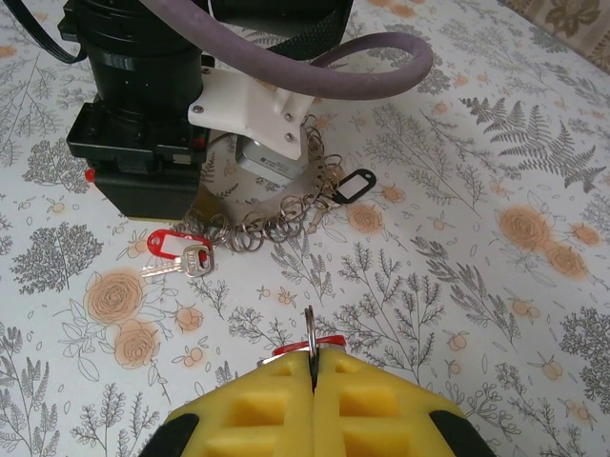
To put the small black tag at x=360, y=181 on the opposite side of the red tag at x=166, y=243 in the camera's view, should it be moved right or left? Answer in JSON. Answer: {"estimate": "left"}
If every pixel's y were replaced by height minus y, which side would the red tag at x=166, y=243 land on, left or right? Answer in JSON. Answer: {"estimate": "left"}
